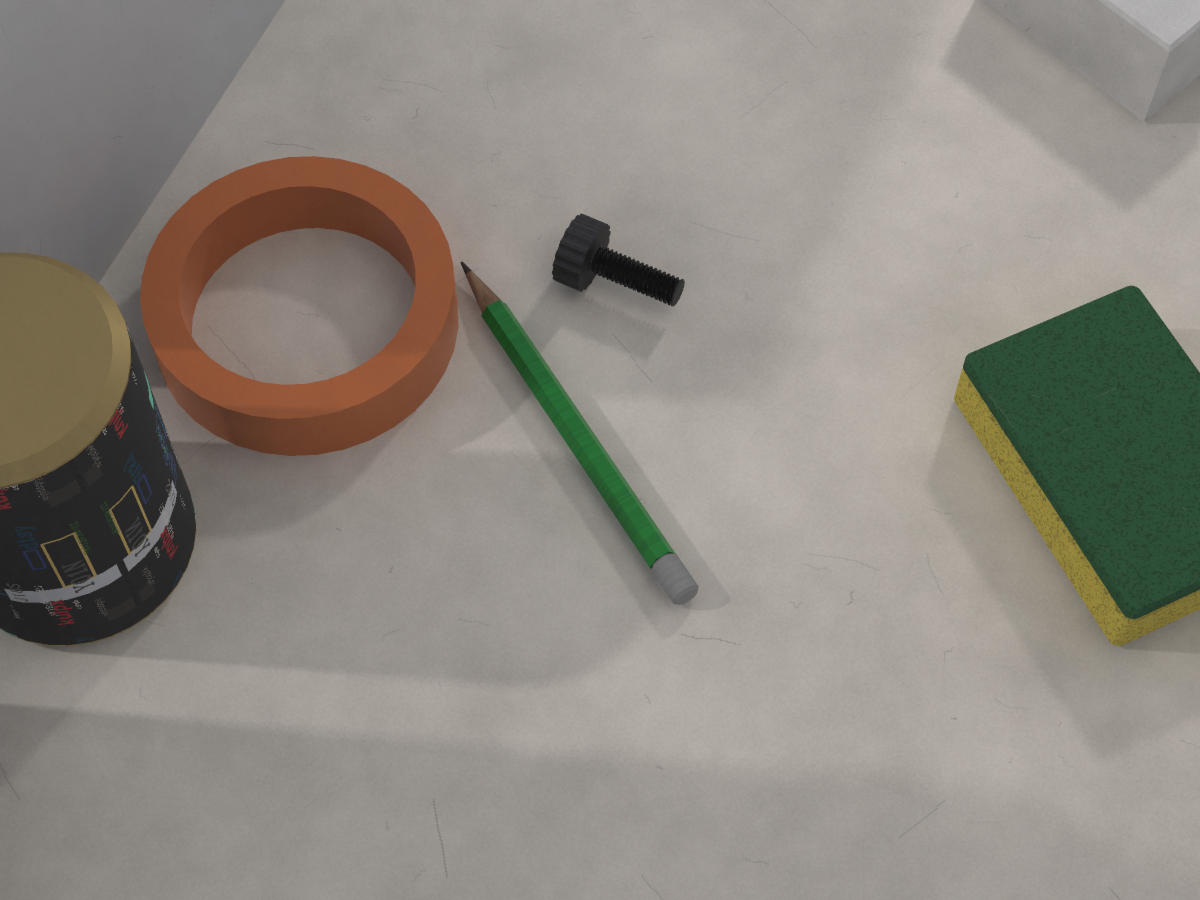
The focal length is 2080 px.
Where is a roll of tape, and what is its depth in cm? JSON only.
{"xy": [269, 212], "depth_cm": 69.5}
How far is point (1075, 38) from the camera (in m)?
0.727
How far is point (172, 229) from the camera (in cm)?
67.9
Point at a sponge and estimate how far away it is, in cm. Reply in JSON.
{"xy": [1100, 453], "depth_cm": 63.5}
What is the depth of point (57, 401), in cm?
54.8
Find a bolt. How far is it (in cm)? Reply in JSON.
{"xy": [595, 258], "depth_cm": 68.3}
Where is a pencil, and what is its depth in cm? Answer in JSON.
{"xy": [584, 444], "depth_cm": 65.7}
